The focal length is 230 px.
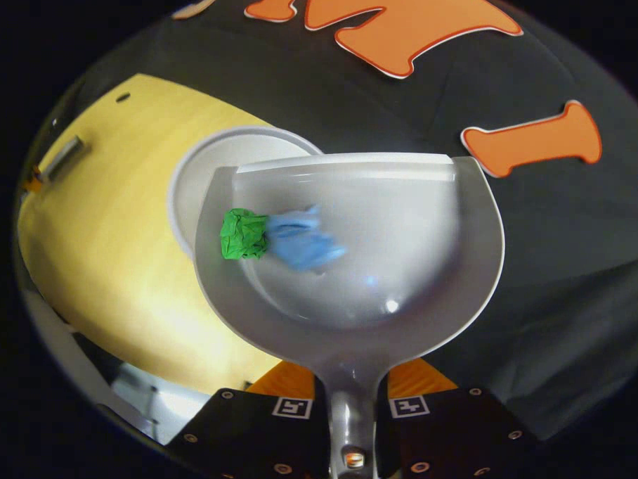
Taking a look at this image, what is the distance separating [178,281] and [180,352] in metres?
0.176

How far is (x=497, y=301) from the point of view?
53.4cm

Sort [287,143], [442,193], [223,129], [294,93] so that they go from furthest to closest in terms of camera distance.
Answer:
[223,129] → [294,93] → [287,143] → [442,193]

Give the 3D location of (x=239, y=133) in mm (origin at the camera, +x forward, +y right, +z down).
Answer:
(283, -122, -174)

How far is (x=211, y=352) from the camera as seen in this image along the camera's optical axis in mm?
386

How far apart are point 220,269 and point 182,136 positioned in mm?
573

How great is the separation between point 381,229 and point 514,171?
1.461 ft

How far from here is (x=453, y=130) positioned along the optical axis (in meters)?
0.343

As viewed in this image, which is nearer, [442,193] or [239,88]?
[442,193]

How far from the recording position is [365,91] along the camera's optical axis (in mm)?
349

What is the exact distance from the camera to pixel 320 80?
354mm

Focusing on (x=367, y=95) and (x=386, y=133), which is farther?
(x=386, y=133)

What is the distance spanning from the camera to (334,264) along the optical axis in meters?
0.164

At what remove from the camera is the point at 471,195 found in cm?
14.8

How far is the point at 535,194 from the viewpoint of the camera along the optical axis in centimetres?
33.1

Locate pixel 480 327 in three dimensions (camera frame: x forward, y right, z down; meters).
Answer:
(0.553, 0.527, 0.337)

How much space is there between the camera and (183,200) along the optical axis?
25.0 centimetres

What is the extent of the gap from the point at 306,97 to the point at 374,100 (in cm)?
15.4

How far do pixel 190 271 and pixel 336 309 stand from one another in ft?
1.307

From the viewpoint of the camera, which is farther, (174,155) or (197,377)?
(174,155)

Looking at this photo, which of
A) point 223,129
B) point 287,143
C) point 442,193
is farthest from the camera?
point 223,129

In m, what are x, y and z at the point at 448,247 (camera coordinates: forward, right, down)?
(0.152, 0.099, 0.007)

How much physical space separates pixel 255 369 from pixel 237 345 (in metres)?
0.077
